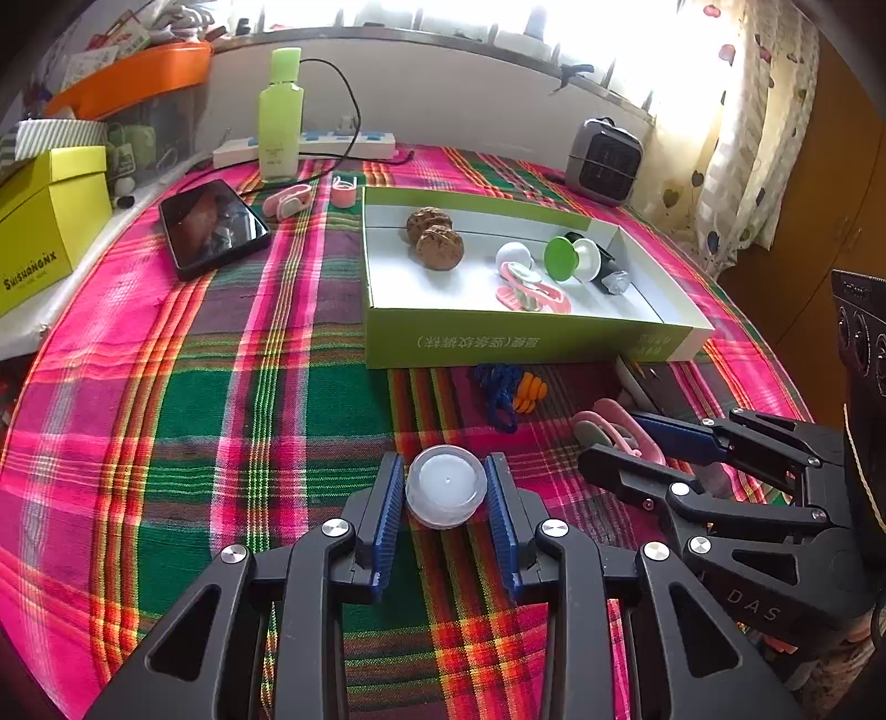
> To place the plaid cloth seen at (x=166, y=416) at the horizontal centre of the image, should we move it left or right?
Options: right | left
right
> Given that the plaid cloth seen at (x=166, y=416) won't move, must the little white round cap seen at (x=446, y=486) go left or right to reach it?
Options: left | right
left
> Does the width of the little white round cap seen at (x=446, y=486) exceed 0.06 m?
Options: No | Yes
No
